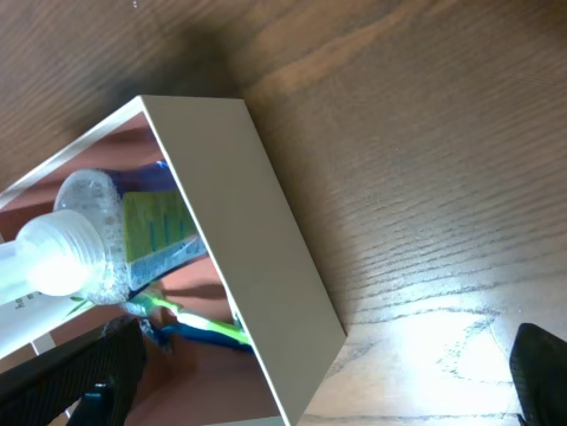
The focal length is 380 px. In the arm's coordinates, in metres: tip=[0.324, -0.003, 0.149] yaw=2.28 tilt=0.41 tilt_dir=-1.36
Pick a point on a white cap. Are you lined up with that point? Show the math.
White cap: pixel (51, 262)
Spot straight below the gripper: (415, 210)
Offset right in the image ≈ -0.152 m
Offset up in the image ≈ -0.010 m
Image right, in the arm's axes = (cos(yaw), sin(yaw)) = (cos(2.28), sin(2.28)) = (-0.651, 0.759)
Image up, in the arm's axes = (-sin(yaw), cos(yaw)) = (-0.759, -0.651)
Move = offset right × image right + offset up × image up = -0.152 × (-0.651, 0.759) + (-0.010) × (-0.759, -0.651) = (0.107, -0.109) m
Goal = tip + move = (0.324, -0.003) + (0.107, -0.109) = (0.431, -0.112) m
Distance to move = √(0.107² + (-0.109)²) = 0.153 m
Lined up (within 0.02 m)? 0.153 ≥ 0.02, so no
